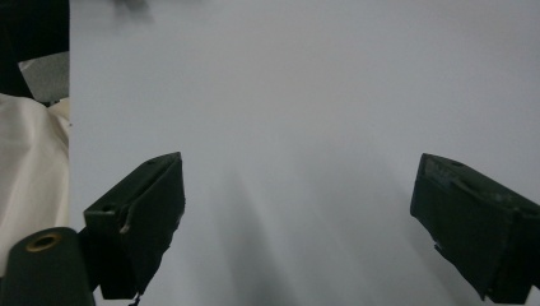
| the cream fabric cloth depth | 9.6 inches. |
